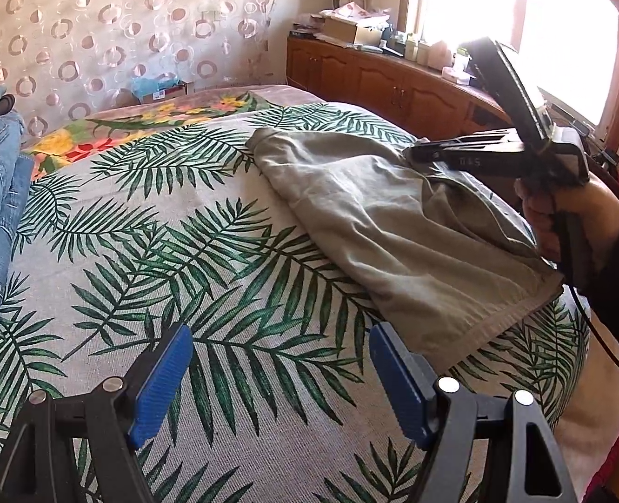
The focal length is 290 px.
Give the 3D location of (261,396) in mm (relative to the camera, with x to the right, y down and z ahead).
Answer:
(-23, 72, 129)

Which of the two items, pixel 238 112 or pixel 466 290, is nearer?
pixel 466 290

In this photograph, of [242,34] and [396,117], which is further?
[242,34]

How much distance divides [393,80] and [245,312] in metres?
1.549

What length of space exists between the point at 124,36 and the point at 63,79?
1.602ft

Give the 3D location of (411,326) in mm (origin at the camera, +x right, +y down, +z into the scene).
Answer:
(58, 42, 153)

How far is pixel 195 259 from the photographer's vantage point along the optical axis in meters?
0.183

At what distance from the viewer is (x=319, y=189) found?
0.217m

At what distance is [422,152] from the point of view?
0.243m

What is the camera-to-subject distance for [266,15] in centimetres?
153.6

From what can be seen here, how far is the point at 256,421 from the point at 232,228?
13.5 cm

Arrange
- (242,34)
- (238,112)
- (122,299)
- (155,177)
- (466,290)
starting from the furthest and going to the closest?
(242,34), (238,112), (155,177), (466,290), (122,299)

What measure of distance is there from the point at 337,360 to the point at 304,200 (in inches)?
4.63

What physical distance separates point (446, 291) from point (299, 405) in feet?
0.370

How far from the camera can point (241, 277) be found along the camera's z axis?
17.6cm

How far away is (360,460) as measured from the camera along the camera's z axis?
4.35 inches

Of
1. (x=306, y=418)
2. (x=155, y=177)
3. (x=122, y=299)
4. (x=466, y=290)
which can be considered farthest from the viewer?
(x=155, y=177)

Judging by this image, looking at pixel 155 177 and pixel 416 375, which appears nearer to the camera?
pixel 416 375

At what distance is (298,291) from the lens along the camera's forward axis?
0.577 ft

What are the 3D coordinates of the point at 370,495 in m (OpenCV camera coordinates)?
(0.033, 0.114, 0.097)

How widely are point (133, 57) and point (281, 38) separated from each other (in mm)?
1092

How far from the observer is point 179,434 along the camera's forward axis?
0.353ft

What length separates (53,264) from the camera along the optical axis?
6.34 inches
